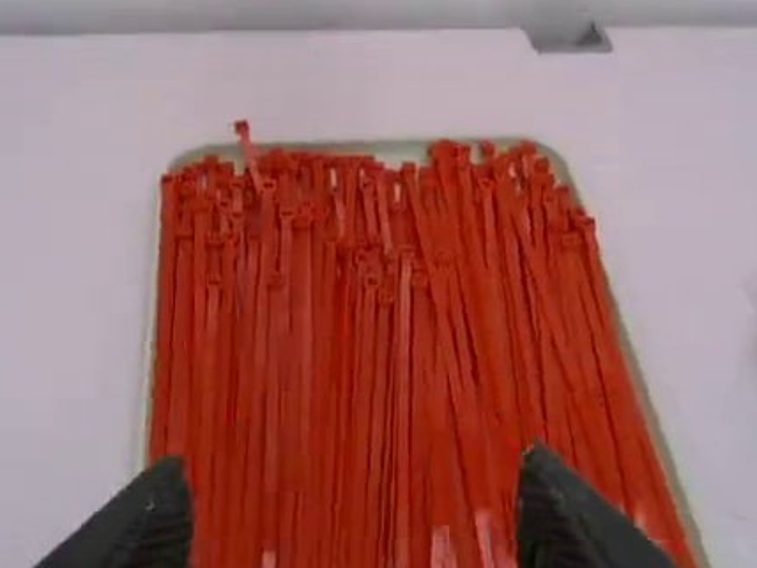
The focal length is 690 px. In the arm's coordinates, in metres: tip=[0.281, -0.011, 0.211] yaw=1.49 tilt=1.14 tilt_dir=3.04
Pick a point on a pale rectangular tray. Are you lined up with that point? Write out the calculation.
Pale rectangular tray: at (147, 386)
Where the gripper would land if lowered vertically: below the image
Error right in the image ≈ -0.096 m
Error up in the image ≈ 0.130 m
Image right, in the arm's axes = (cos(yaw), sin(yaw)) = (cos(1.49), sin(1.49)) = (0.081, 0.997)
Image up, in the arm's axes = (-sin(yaw), cos(yaw)) = (-0.997, 0.081)
Move = error right · image right + error up · image up = -0.096 · (0.081, 0.997) + 0.130 · (-0.997, 0.081) = (-0.137, -0.085) m
New position = tip + move = (0.281, -0.011) + (-0.137, -0.085) = (0.144, -0.096) m
Distance to move = √((-0.137)² + (-0.085)²) = 0.161 m
Lined up (within 0.02 m)? 0.161 ≥ 0.02, so no
